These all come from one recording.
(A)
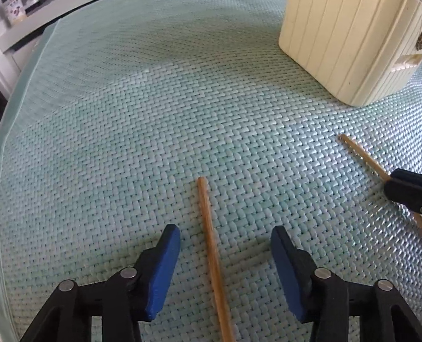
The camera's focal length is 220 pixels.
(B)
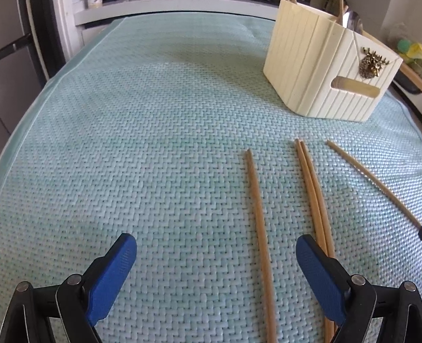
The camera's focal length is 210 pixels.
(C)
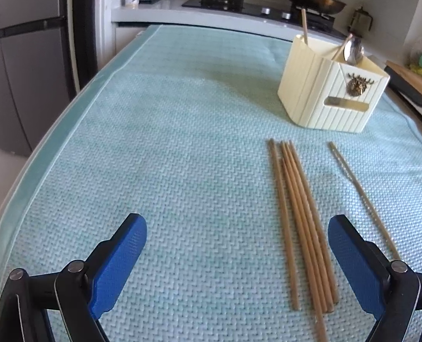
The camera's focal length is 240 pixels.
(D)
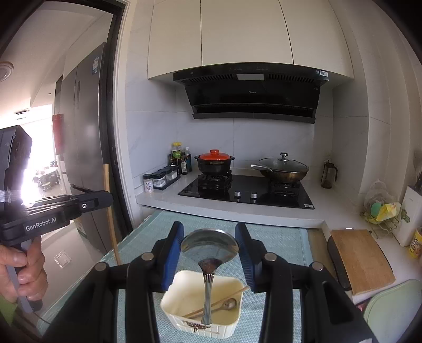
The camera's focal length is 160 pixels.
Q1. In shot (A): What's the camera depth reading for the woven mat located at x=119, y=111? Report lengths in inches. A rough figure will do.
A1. Roughly 7 inches.

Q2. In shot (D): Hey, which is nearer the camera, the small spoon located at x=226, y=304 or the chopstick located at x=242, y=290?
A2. Pretty sure it's the chopstick.

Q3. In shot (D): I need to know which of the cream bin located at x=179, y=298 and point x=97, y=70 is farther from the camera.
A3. It's point x=97, y=70.

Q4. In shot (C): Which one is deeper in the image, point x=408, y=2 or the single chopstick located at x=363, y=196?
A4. Point x=408, y=2 is further.

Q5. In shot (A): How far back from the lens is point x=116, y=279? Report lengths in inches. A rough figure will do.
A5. About 3 inches.

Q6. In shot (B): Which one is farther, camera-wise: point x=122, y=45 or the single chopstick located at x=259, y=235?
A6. It's point x=122, y=45.

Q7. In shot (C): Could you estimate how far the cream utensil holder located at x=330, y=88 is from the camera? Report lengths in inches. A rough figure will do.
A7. The depth is 12 inches.

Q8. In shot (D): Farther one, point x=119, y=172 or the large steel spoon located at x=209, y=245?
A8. Point x=119, y=172 sits farther back.

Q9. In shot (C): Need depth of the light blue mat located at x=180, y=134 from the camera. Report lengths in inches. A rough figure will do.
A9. 13 inches.

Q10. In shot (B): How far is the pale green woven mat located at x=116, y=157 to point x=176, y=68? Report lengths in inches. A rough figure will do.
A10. Straight line: 7 inches.

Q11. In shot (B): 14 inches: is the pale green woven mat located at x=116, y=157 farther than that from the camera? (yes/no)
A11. no

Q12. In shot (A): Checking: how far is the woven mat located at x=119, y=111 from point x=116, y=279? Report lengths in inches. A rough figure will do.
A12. approx 6 inches

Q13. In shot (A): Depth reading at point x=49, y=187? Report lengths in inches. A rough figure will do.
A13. It's roughly 6 inches from the lens.

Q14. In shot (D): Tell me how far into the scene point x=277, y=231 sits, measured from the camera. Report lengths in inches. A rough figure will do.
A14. I'd say 26 inches.

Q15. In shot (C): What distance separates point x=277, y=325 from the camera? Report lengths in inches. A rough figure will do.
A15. Roughly 6 inches.

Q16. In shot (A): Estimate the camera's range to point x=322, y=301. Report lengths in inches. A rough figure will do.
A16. Close to 2 inches.

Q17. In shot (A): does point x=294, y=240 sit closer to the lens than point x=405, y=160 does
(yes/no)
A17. yes

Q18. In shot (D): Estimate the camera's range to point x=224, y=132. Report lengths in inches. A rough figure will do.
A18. Estimated at 47 inches.

